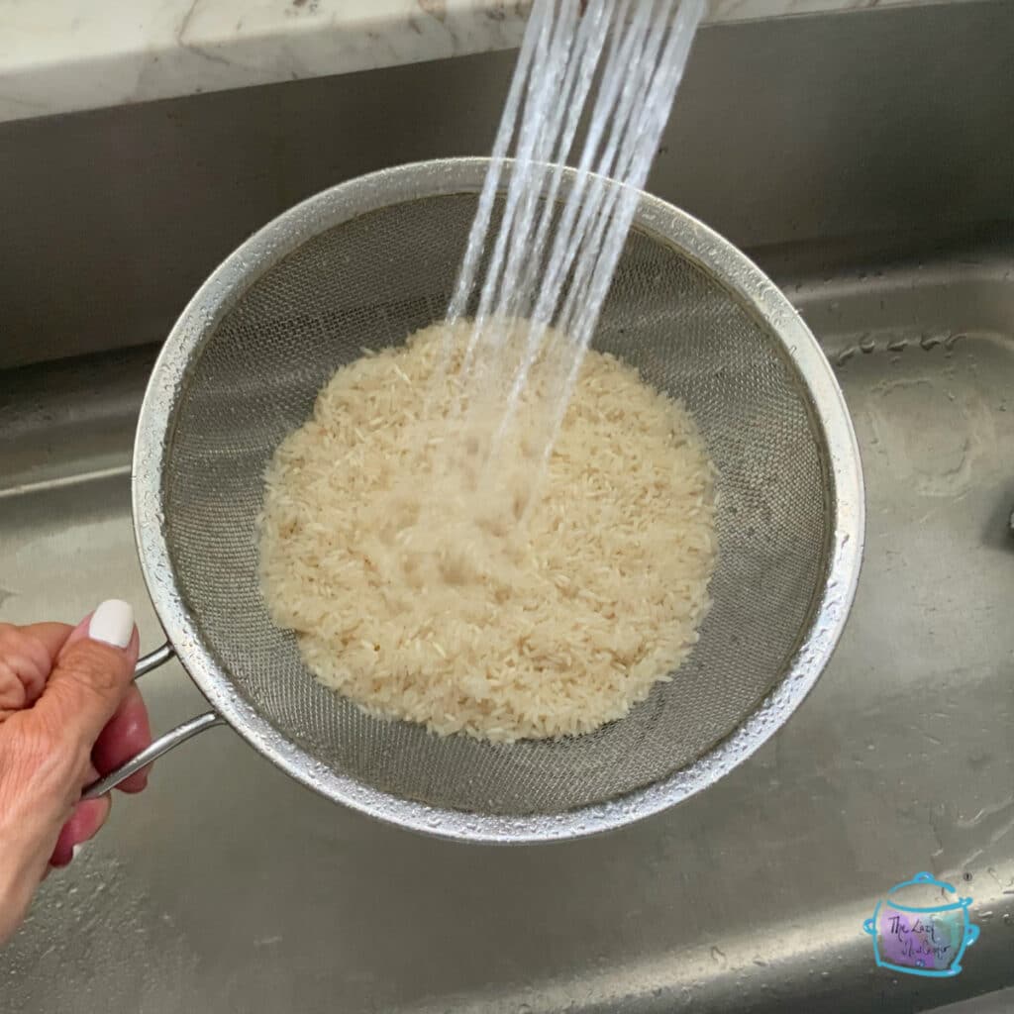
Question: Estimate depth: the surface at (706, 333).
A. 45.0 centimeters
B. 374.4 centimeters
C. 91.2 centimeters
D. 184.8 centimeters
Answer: A. 45.0 centimeters

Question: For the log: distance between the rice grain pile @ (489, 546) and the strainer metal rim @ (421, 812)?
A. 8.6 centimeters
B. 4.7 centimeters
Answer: A. 8.6 centimeters

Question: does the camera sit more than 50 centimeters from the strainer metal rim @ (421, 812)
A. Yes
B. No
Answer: B. No

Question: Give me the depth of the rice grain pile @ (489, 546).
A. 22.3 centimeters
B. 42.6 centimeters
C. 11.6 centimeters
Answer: B. 42.6 centimeters

